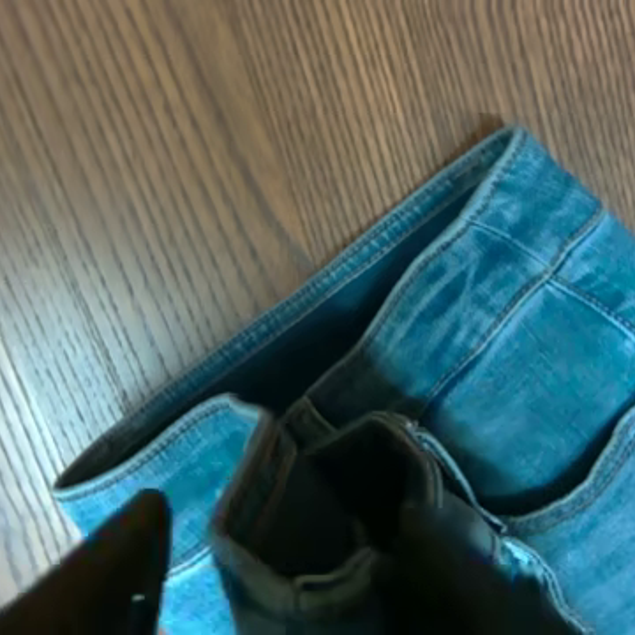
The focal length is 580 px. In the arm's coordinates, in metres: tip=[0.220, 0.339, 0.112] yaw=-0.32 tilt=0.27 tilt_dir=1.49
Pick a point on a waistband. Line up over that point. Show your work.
Waistband: at (304, 336)
Spot straight below the gripper: (306, 351)
Error right in the image ~ -0.001 m
Error up in the image ~ 0.005 m
Image right, in the arm's axes = (cos(yaw), sin(yaw)) = (cos(-0.32), sin(-0.32)) = (0.949, -0.315)
Image up, in the arm's axes = (-sin(yaw), cos(yaw)) = (0.315, 0.949)
Move = error right * image right + error up * image up = -0.001 * (0.949, -0.315) + 0.005 * (0.315, 0.949) = (0.001, 0.005) m
Goal = tip + move = (0.220, 0.339) + (0.001, 0.005) = (0.221, 0.344) m
Length of the move = sqrt(0.001**2 + 0.005**2) = 0.005 m
Lined up to begin with (within 0.02 m)? 0.005 < 0.02, so yes
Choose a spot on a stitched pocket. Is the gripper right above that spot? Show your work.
Stitched pocket: at (604, 461)
Spot straight below the gripper: (306, 351)
Error right in the image ~ 0.109 m
Error up in the image ~ -0.038 m
Image right, in the arm's axes = (cos(yaw), sin(yaw)) = (cos(-0.32), sin(-0.32)) = (0.949, -0.315)
Image up, in the arm's axes = (-sin(yaw), cos(yaw)) = (0.315, 0.949)
Move = error right * image right + error up * image up = 0.109 * (0.949, -0.315) + (-0.038) * (0.315, 0.949) = (0.091, -0.070) m
Goal = tip + move = (0.220, 0.339) + (0.091, -0.070) = (0.311, 0.269) m
Length of the move = sqrt(0.091**2 + (-0.070)**2) = 0.115 m
Lined up (within 0.02 m)? 0.115 >= 0.02, so no
